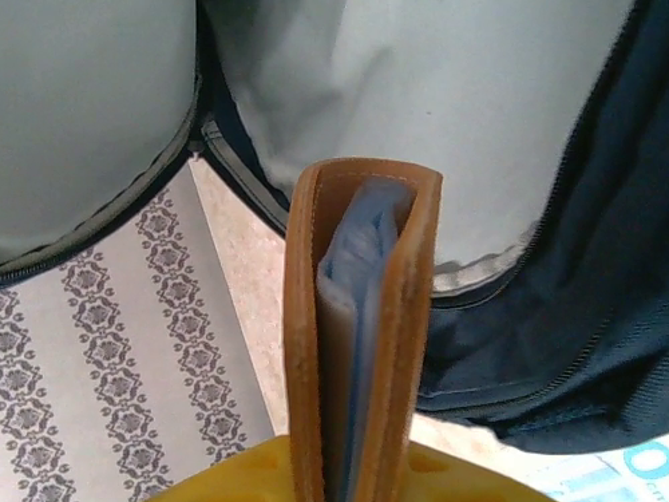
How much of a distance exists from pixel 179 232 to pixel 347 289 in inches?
33.75

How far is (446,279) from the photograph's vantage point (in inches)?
8.74

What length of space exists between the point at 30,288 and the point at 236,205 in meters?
0.372

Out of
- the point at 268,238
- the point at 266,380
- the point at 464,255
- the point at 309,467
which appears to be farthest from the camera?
the point at 266,380

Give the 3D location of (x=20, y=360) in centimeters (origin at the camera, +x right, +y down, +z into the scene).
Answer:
(-47.0, 16.4, 76.5)

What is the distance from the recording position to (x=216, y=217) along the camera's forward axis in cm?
80.7

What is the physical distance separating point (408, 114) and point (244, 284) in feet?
1.840

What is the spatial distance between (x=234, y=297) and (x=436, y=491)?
78.2 cm

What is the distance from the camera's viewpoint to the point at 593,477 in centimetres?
25.1

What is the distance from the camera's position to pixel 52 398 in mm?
771

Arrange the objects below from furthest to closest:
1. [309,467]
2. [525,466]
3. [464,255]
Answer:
[525,466]
[464,255]
[309,467]

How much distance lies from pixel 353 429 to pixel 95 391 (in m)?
0.841

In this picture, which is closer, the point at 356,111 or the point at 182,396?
the point at 356,111

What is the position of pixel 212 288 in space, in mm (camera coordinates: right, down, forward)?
(-208, 64, 887)

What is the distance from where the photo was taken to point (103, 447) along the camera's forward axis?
0.784 m

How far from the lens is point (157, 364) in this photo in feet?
2.740

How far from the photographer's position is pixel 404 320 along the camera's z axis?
2.57 inches

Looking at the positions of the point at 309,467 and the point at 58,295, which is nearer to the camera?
the point at 309,467

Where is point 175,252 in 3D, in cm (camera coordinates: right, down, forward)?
(-26.6, 0.3, 87.7)

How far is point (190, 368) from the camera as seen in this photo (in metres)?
0.853

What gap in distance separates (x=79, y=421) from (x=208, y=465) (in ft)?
0.693

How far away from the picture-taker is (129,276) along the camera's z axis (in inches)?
33.24
